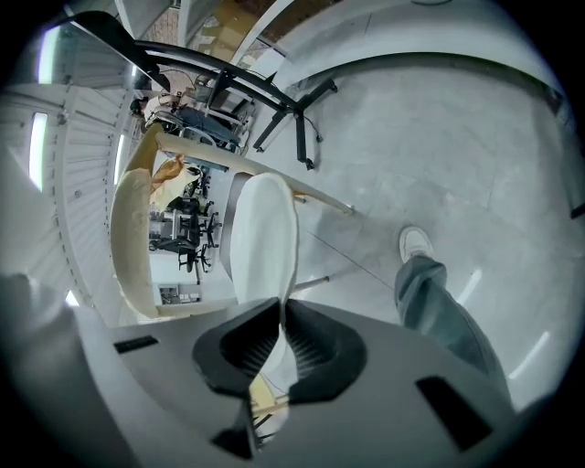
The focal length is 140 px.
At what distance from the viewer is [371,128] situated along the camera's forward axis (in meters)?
0.478

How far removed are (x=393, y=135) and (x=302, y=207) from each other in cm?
56.7

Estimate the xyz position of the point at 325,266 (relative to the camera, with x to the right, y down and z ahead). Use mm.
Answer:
(187, 155, 642)

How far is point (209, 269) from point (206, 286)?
0.802m

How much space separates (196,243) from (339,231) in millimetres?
2066

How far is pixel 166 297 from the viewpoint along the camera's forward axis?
318.0 centimetres

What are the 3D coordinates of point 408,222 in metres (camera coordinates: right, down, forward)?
(0.426, -0.041, 0.394)

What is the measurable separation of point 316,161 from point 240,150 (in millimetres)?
1441

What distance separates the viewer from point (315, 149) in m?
0.721

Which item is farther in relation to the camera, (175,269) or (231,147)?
(175,269)

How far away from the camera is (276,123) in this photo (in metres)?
0.903

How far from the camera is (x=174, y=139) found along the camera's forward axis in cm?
15.1

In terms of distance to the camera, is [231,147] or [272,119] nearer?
[272,119]

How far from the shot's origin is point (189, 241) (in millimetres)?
1810

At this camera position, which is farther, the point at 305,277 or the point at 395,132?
the point at 305,277

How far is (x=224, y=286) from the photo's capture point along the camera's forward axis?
6.925 ft

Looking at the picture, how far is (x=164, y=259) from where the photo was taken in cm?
353.5
